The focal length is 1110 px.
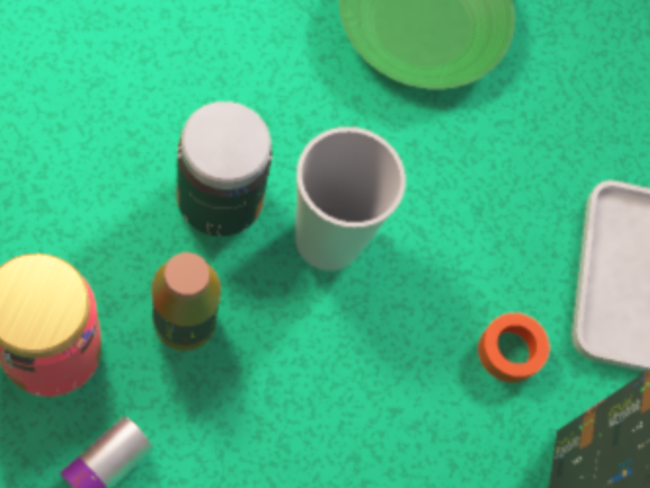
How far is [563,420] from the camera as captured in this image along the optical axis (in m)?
0.857

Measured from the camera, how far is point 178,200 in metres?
0.861

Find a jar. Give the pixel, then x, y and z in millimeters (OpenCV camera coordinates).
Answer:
(41,325), at (-185, 53, 720)

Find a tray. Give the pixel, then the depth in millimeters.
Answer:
(645, 276), 911 millimeters

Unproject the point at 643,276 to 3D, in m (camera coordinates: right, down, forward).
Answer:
(0.259, 0.027, 0.911)

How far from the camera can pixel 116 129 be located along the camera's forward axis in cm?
89.9

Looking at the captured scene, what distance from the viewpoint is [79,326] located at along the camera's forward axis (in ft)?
2.374

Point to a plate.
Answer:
[426,10]

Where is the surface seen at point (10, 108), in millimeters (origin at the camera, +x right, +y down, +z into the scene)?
(-251, -107, 894)

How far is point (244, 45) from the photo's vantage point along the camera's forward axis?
37.20 inches

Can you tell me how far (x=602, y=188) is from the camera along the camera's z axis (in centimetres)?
92.7

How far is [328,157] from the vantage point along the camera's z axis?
82.3 cm

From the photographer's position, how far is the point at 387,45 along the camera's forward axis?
95.9 cm
